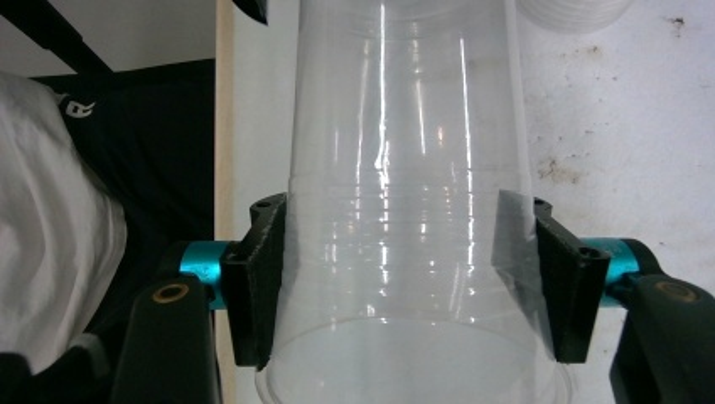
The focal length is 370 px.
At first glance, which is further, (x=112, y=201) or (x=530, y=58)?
(x=112, y=201)

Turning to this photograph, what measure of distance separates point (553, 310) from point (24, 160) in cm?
40.4

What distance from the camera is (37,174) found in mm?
310

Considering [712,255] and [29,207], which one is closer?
[712,255]

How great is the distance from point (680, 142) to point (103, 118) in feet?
1.483

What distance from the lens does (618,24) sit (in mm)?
206

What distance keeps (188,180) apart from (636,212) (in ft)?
1.130

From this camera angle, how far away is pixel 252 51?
0.726ft

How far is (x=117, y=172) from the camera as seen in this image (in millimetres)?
345

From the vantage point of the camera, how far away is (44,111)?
33.9 cm

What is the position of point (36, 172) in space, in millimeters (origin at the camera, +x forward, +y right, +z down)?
(310, -273, -26)

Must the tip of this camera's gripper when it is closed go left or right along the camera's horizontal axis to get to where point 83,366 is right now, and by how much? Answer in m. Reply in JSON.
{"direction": "left", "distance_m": 0.050}

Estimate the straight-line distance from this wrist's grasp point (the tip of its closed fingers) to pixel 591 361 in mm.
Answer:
135

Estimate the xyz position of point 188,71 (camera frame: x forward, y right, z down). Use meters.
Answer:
(0.424, -0.196, -0.153)

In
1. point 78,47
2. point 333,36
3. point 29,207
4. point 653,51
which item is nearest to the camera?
point 333,36

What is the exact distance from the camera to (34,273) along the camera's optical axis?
277 millimetres

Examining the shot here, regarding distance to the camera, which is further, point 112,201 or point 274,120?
point 112,201

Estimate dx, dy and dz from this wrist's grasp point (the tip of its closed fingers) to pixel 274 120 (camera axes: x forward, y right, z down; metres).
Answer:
(0.098, -0.056, -0.056)

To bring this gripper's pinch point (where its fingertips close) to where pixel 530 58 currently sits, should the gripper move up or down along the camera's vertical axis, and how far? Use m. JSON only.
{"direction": "up", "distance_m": 0.090}

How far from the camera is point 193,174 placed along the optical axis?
0.348 meters

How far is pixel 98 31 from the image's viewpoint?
3.609 feet

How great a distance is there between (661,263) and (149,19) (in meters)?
1.340

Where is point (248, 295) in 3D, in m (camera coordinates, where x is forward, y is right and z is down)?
(0.072, -0.021, 0.018)

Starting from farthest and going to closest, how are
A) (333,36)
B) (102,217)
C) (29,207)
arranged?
(102,217), (29,207), (333,36)

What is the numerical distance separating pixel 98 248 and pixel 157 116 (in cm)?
13.5

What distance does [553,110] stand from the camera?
199mm

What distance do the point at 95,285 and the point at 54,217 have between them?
0.064 meters
